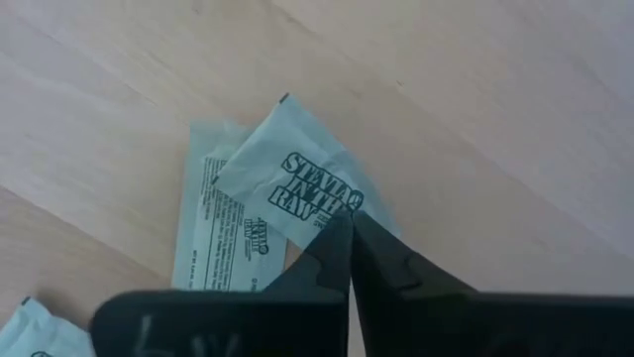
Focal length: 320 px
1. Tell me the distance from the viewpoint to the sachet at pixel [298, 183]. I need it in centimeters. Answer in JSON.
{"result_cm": 10.3}
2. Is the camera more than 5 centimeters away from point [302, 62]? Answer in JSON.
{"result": true}
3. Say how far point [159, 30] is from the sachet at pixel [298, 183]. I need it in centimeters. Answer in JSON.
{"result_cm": 6.3}
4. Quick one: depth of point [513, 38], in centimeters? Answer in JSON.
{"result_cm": 10.9}
